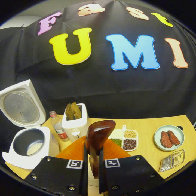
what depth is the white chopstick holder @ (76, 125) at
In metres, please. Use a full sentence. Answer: The distance between the lens and the white chopstick holder @ (76, 125) is 0.345 metres.
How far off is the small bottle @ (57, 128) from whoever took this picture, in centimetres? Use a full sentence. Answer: From the viewpoint of this photo, the small bottle @ (57, 128) is 36.4 centimetres away.
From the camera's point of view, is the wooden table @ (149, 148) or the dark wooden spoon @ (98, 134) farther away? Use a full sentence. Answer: Checking the dark wooden spoon @ (98, 134) against the wooden table @ (149, 148), the farther from the camera turns out to be the wooden table.
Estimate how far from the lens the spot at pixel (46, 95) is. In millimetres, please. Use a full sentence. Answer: Measured from the camera, the spot at pixel (46, 95) is 664 millimetres away.
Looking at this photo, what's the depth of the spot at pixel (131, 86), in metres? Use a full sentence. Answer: Measured from the camera, the spot at pixel (131, 86) is 0.566 metres away.
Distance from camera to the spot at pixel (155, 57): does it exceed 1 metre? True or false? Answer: false
